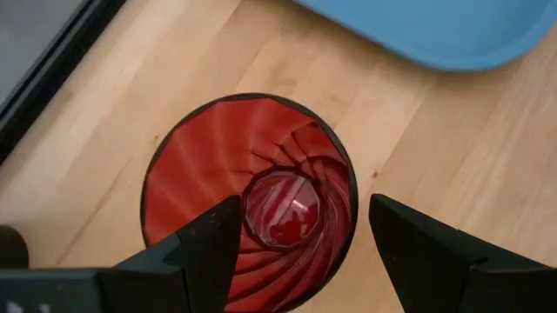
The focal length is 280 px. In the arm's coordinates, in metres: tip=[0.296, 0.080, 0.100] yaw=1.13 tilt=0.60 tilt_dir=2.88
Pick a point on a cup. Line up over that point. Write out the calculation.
Cup: at (248, 200)
Going straight down, the gripper lands at: (307, 209)
Gap right in the picture ≈ -0.025 m
Gap up in the picture ≈ 0.004 m
Picture right, in the arm's axes = (cos(yaw), sin(yaw)) = (cos(1.13), sin(1.13)) = (0.427, 0.904)
Picture up, in the arm's axes = (-sin(yaw), cos(yaw)) = (-0.904, 0.427)
Move = gap right * picture right + gap up * picture up = -0.025 * (0.427, 0.904) + 0.004 * (-0.904, 0.427) = (-0.014, -0.021) m
Target = tip + move = (0.296, 0.080) + (-0.014, -0.021) = (0.282, 0.059) m
Distance to move = sqrt((-0.014)^2 + (-0.021)^2) = 0.025 m
Already lined up (within 0.02 m)? 0.025 >= 0.02, so no
